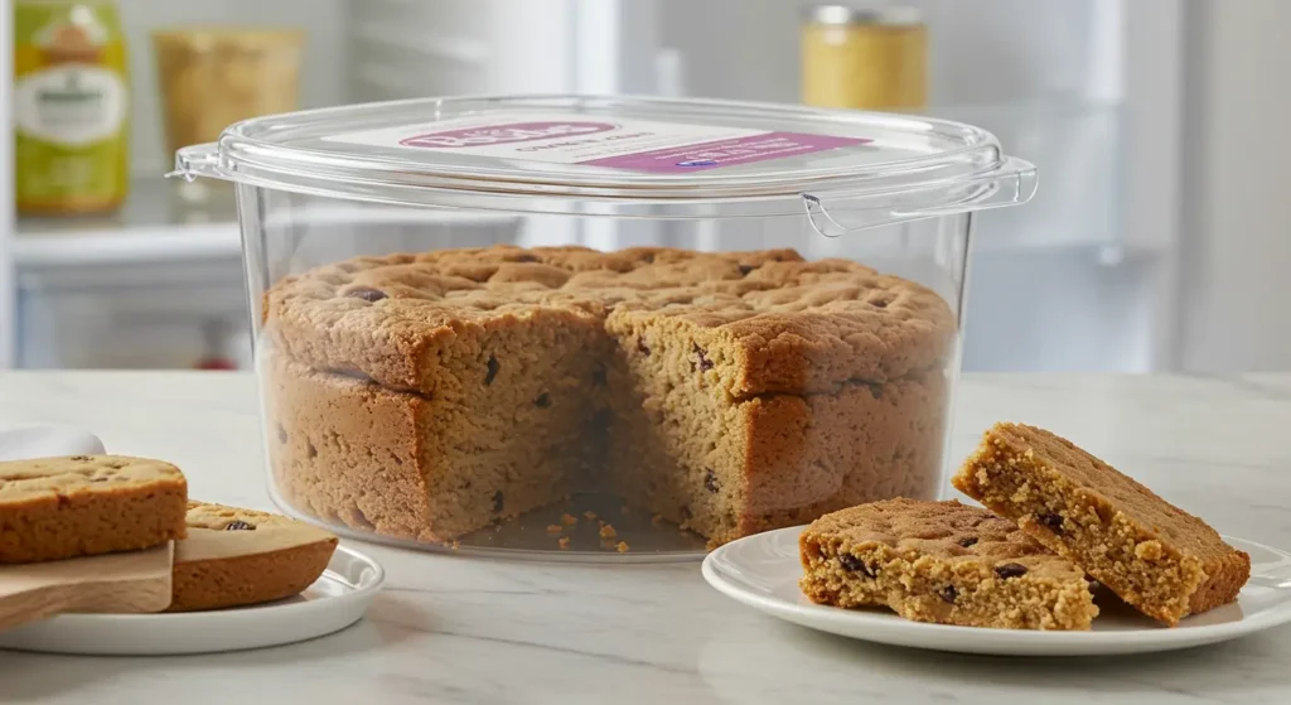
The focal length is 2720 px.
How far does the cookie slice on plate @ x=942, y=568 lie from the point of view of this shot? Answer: Around 67.6cm.
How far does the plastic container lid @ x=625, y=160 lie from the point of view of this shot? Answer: Around 78.4cm.
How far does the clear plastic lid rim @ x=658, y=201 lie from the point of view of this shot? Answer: Around 75.7cm.
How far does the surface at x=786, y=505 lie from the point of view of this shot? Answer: Around 78.2cm.
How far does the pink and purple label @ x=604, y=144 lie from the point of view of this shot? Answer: Around 81.9cm.
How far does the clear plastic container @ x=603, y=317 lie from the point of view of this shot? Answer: Around 81.7cm.
